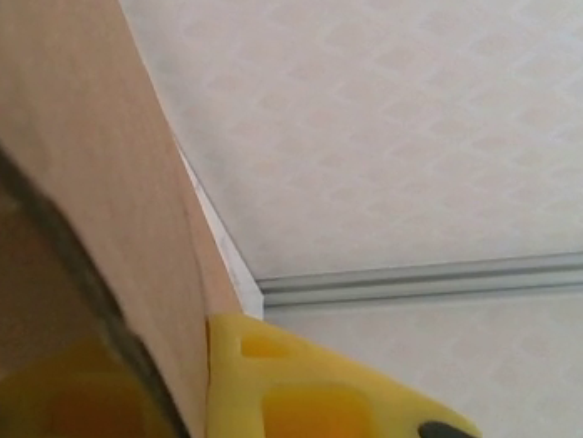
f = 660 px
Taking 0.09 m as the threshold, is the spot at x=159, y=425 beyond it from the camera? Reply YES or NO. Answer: NO
